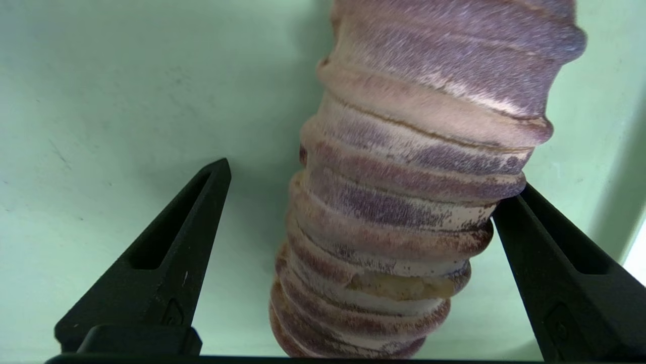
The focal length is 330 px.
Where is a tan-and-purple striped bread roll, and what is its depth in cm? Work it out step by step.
Pixel: (404, 201)
Opposite edges: (299, 145), (507, 197)
Size in the image = √((507 − 299)² + (197 − 145)²) = 214 px
Real size ≈ 6.0 cm
Distance = focal length × real size / size in the image = 330 × 6.0 / 214 = 9.3 cm
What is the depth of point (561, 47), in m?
0.08
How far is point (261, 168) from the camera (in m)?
0.13
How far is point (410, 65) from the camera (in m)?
0.07
